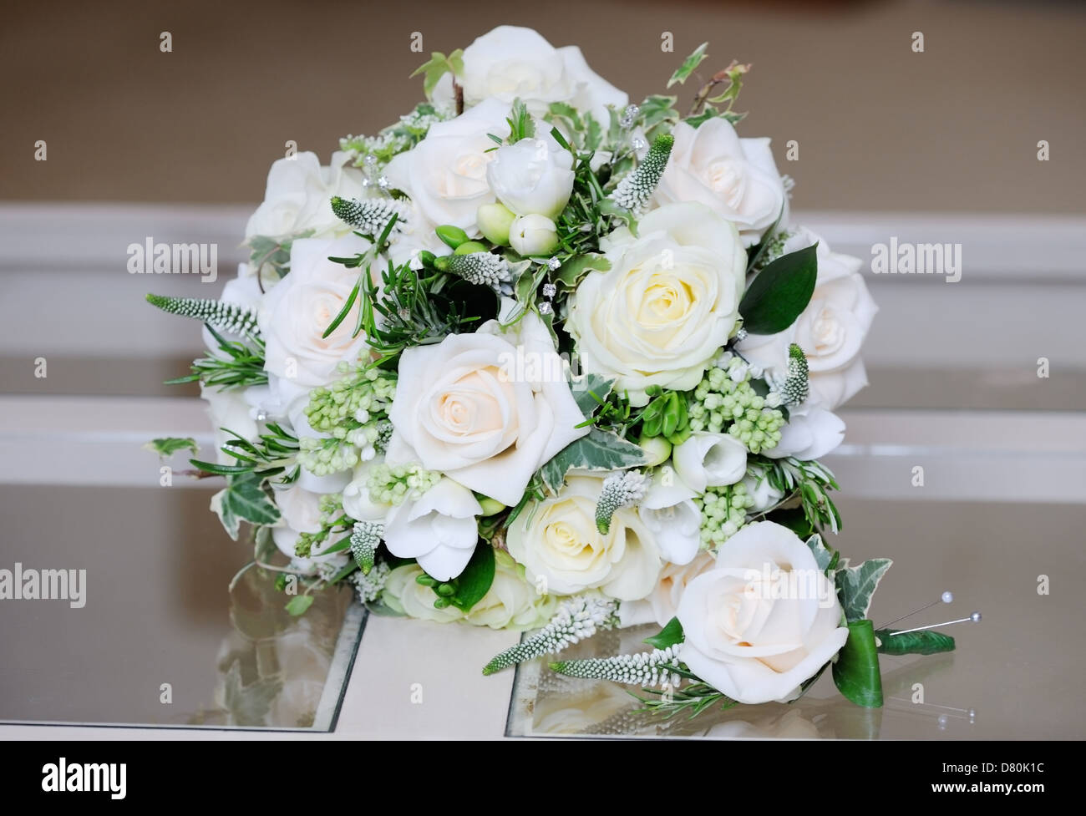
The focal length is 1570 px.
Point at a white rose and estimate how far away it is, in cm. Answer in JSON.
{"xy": [484, 407], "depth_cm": 63.4}
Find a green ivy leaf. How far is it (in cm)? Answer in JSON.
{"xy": [592, 457], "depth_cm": 64.0}
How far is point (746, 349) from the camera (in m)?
0.669
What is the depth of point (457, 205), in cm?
65.5
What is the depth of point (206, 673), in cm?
68.3
